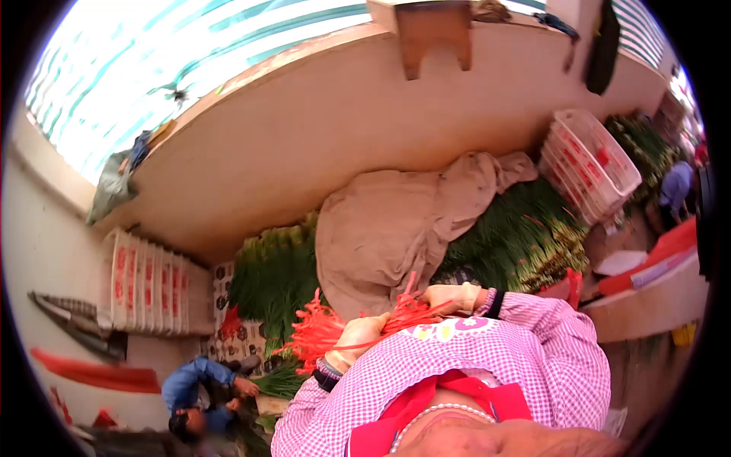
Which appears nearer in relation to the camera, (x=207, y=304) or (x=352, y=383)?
(x=352, y=383)

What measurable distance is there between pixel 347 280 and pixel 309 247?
332 millimetres

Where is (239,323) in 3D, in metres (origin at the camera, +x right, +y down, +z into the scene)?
(-0.992, 0.838, 1.650)

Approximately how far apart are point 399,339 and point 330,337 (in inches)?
9.59

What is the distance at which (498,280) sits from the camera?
1.145 meters

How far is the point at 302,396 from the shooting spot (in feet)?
1.170

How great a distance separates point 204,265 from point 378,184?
1677 mm

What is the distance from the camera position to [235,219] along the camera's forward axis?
1568 mm

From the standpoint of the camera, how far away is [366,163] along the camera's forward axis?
1.293 metres

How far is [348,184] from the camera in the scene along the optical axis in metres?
1.377

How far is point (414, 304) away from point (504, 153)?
4.751 ft

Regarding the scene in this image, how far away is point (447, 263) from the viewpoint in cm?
133.1

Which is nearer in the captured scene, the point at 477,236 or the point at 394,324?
the point at 394,324

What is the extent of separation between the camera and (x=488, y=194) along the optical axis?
126.8 cm

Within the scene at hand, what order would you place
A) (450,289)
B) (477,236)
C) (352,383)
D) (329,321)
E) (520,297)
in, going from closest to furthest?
1. (352,383)
2. (520,297)
3. (450,289)
4. (329,321)
5. (477,236)

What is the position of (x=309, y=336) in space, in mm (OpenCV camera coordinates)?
(-116, 273, 510)

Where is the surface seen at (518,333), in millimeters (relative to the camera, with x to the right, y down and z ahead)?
(230, 159, 250)

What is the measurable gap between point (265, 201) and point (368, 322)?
1.249 metres

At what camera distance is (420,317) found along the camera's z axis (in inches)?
15.99

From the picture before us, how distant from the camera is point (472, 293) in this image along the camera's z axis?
40.0cm

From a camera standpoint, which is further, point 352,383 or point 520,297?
point 520,297

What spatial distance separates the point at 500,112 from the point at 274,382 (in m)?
2.113

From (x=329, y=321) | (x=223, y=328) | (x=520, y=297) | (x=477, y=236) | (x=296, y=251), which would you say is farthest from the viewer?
(x=223, y=328)
